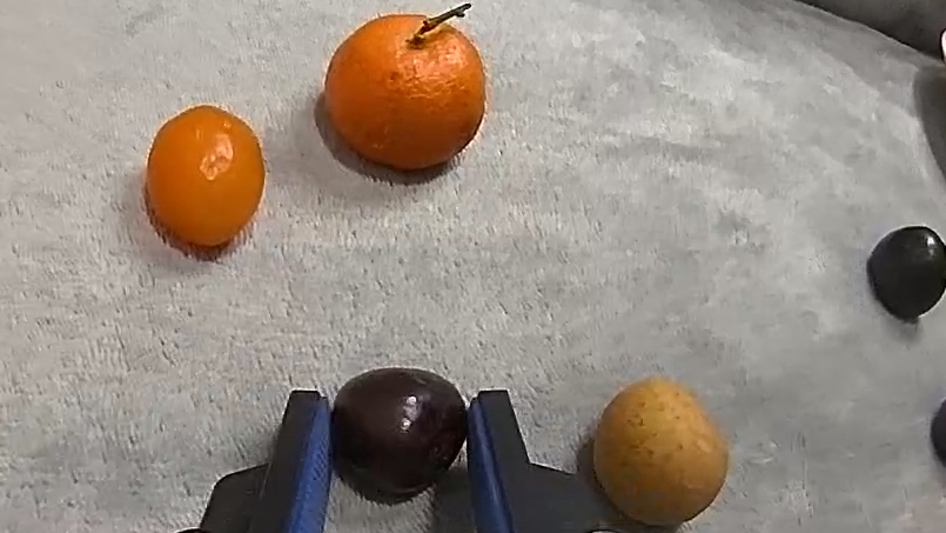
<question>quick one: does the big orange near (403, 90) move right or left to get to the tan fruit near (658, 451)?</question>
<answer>right</answer>
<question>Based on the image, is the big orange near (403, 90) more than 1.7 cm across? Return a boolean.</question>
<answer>true</answer>
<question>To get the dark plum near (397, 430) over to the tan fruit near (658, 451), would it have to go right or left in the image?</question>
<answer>right</answer>
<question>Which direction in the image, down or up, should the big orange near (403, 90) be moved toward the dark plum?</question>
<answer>down</answer>
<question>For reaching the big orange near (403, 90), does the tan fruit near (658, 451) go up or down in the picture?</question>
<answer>up</answer>
